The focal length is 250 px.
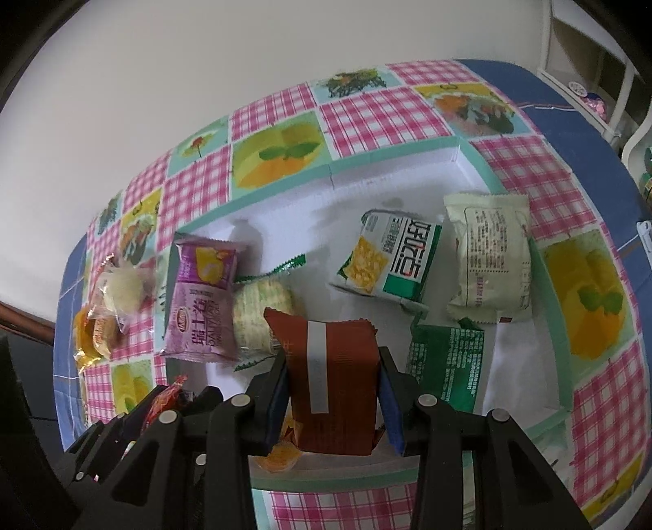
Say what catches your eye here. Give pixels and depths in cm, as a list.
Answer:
- brown packet (332, 379): 9.9 cm
- cream packet (489, 261): 13.2 cm
- green-and-white packet (387, 261): 14.9 cm
- dark green packet (448, 367): 11.7 cm

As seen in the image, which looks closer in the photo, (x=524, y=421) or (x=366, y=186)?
(x=524, y=421)

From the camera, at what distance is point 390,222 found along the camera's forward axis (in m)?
0.16

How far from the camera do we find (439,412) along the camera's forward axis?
68 mm

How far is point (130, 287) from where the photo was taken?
0.22 meters

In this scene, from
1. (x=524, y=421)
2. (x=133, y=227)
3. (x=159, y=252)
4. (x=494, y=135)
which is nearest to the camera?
(x=524, y=421)

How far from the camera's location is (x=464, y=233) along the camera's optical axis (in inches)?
5.43

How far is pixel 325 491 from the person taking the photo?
0.11 m

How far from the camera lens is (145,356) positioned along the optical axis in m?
0.22

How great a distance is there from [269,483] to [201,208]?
0.905 ft

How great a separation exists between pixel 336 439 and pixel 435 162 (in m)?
0.22

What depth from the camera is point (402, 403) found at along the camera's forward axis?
0.248ft

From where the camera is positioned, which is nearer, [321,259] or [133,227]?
[321,259]

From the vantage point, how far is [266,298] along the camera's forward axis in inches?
6.66

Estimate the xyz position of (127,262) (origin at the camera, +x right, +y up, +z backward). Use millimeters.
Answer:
(-298, 37, -277)

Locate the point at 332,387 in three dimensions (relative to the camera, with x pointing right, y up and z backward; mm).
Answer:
(1, -42, -99)

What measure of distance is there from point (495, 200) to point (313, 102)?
0.829 ft
